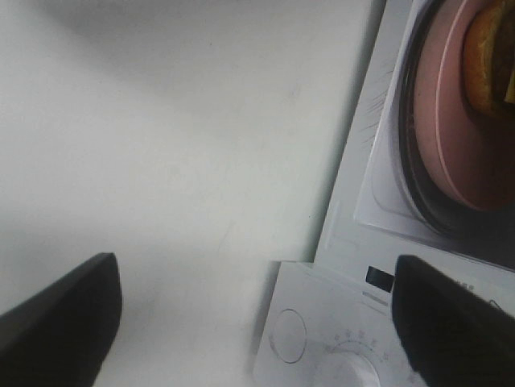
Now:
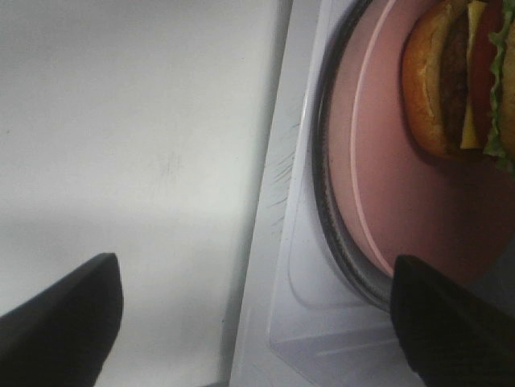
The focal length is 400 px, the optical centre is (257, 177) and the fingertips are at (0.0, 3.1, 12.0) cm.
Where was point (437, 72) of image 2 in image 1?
[492, 47]
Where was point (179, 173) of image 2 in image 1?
[298, 98]
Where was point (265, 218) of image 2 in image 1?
[357, 138]
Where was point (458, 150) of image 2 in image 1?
[500, 106]
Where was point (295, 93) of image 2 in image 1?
[391, 49]
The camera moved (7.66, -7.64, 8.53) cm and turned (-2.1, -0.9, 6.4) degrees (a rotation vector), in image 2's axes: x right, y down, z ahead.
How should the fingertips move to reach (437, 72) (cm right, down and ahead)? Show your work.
Match in image 1: (492, 47)
Lens distortion: small
With the camera's turn undone = (492, 47) rotated by (2.1, 0.9, -6.4) degrees = (487, 3)
Parallax in y = 3 − 72 = -69 px
Pixels from centre = 3 − 177 = -174 px
Depth = (focal length × move down − pixels from centre × move ahead) ÷ parallax = (400 × (-7.64) − (-174) × 8.53) ÷ (-69) = (-3056 − (-1484.22)) ÷ (-69) = -1571.78 ÷ (-69) = 22.8 cm
Right of the camera ≈ 10.2 cm
Down from the camera ≈ -5.9 cm
From the fingertips = (right, down, depth) − fingertips = (10.2, -5.9, 22.8) − (0.0, 3.1, 12.0) = (10.2, -9.0, 10.8) cm
Between the fingers? no
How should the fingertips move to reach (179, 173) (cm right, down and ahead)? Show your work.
Match in image 1: (298, 98)
Lens distortion: small
With the camera's turn undone = (298, 98) rotated by (2.1, 0.9, -6.4) degrees = (295, 78)
Parallax in x = 295 − 179 = 116 px
Pixels from centre = 295 − 257 = 38 px
Depth = (focal length × move right − pixels from centre × move ahead) ÷ parallax = (400 × 7.66 − 38 × 8.53) ÷ 116 = (3064 − 324.14) ÷ 116 = 2739.86 ÷ 116 = 23.6 cm
Right of the camera = (x − centre x) × depth ÷ focal length = (179 − 257) × 23.6 ÷ 400 = -4.6 cm
Down from the camera = (y − centre y) × depth ÷ focal length = (173 − 177) × 23.6 ÷ 400 = -0.2 cm
From the fingertips = (right, down, depth) − fingertips = (-4.6, -0.2, 23.6) − (0.0, 3.1, 12.0) = (-4.6, -3.3, 11.6) cm
Between the fingers? no
